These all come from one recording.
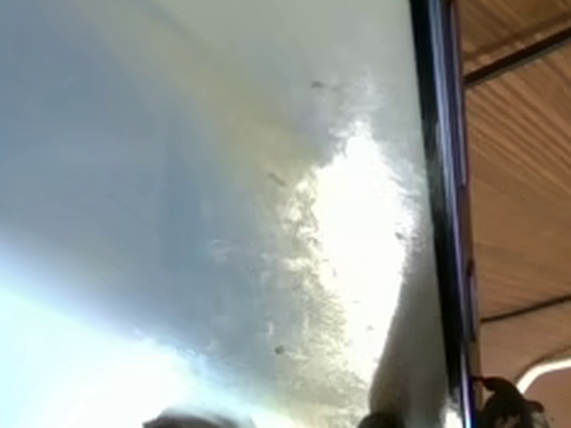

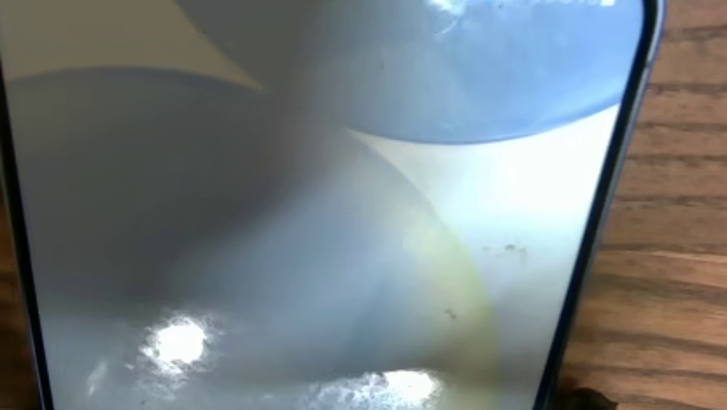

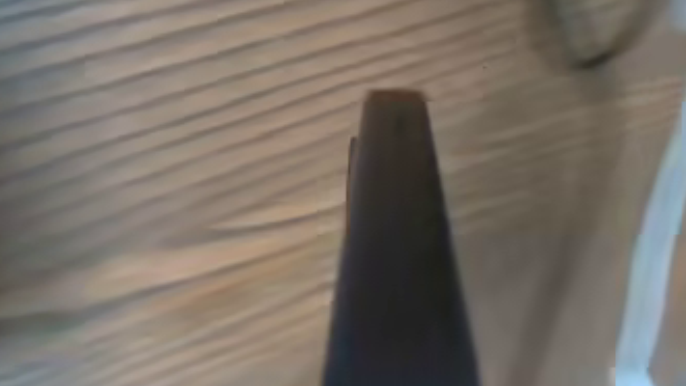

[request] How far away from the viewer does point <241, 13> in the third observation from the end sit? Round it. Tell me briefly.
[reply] Roughly 7 cm from the viewpoint.
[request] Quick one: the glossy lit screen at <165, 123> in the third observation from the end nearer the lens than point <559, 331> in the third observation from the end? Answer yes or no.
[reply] Yes.
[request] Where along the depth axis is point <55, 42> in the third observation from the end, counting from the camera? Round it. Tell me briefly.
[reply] About 8 cm from the camera.
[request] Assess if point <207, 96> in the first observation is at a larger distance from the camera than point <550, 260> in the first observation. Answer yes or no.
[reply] No.
